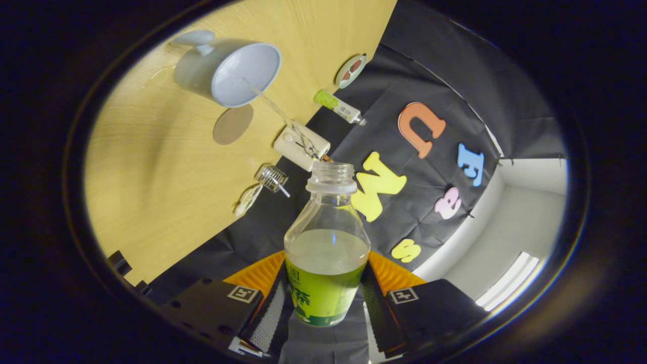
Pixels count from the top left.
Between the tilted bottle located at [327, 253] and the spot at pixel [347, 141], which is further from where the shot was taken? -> The spot at pixel [347, 141].
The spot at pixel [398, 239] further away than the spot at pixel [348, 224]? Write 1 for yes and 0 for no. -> 1
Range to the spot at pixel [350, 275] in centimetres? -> 9.1 cm.
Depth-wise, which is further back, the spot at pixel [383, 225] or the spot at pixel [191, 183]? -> The spot at pixel [383, 225].
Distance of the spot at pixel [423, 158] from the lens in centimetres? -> 78.5 cm.
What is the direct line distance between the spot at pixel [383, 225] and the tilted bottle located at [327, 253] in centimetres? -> 92.0 cm.
